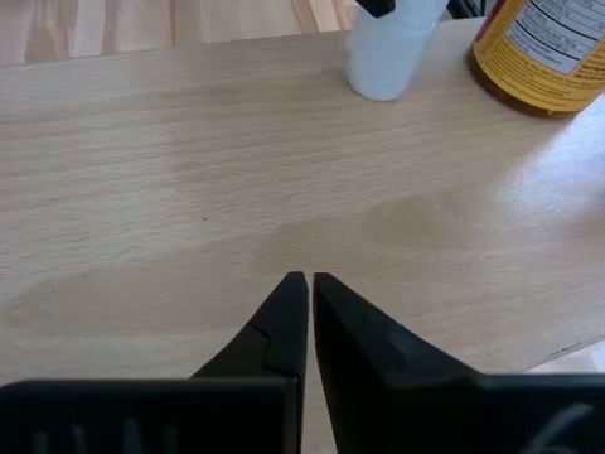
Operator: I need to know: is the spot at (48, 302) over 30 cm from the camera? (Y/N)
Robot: N.
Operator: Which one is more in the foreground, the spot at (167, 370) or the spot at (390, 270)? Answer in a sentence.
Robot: Between the spot at (167, 370) and the spot at (390, 270), the one that comes first in depth is the spot at (167, 370).
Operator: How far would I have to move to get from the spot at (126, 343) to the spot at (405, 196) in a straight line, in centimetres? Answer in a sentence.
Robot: The distance of the spot at (126, 343) from the spot at (405, 196) is about 12.8 cm.
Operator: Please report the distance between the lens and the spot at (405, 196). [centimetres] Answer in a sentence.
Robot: Looking through the camera, the spot at (405, 196) is about 18.6 cm away.
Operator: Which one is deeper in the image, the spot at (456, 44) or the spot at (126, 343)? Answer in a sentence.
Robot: In this photo, of the spot at (126, 343) and the spot at (456, 44), the more distant one is the spot at (456, 44).
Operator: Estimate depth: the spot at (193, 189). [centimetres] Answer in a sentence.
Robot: The distance from the camera to the spot at (193, 189) is 16.9 cm.
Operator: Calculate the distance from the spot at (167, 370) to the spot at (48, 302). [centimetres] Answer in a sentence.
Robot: Measured point to point, the spot at (167, 370) and the spot at (48, 302) are 4.8 cm apart.
